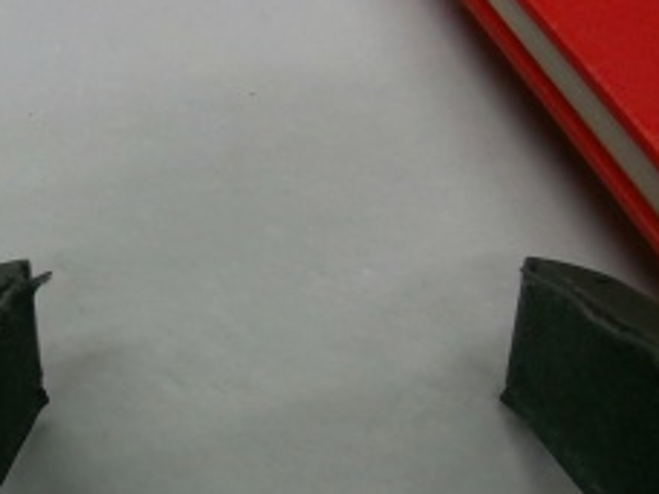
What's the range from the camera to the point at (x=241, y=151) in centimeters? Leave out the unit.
12.8
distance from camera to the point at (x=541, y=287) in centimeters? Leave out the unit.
8.5
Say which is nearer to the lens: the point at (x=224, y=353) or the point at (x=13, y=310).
point at (x=13, y=310)
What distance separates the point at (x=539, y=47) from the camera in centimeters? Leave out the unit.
12.2
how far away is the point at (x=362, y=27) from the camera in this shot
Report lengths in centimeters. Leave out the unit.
14.8
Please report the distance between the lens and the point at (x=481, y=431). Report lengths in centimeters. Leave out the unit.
10.8
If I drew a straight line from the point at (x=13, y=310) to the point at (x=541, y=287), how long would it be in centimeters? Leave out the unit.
6.8
